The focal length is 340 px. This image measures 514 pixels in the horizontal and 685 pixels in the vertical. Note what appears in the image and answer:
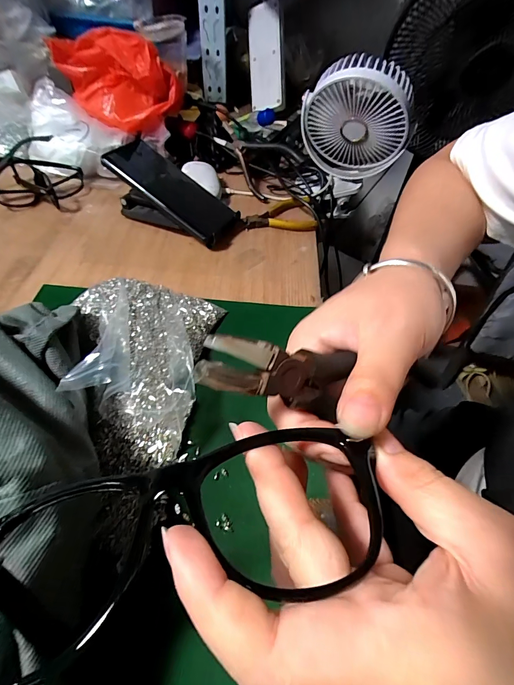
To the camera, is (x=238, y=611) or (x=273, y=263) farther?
(x=273, y=263)

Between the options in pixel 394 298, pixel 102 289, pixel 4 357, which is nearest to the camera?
pixel 394 298

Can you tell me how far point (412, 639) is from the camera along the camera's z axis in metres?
0.08

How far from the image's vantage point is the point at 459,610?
0.274ft

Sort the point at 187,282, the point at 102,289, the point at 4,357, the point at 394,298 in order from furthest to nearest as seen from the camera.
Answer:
the point at 187,282 → the point at 102,289 → the point at 4,357 → the point at 394,298

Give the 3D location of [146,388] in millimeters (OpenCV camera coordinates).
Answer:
(-91, 38, 282)

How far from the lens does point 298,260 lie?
1.394ft

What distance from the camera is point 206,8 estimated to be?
1.978ft

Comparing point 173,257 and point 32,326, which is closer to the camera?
point 32,326

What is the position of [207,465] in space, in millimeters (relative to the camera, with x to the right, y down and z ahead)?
(-17, 44, 120)

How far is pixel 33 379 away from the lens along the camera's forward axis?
217 millimetres

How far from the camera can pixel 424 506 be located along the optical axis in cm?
11.1

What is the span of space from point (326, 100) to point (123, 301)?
0.39 meters

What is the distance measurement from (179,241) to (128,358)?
204 millimetres

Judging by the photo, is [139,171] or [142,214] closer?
[139,171]

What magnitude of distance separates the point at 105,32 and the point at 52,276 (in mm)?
353

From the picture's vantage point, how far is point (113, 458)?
0.828 feet

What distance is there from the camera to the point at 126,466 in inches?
9.77

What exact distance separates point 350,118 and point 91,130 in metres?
0.37

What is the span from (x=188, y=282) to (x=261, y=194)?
0.21 metres

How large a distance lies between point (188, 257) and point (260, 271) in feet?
0.30

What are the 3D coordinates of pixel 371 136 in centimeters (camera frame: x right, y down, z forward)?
(16.2, -29.0, 48.0)

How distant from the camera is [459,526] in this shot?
103mm
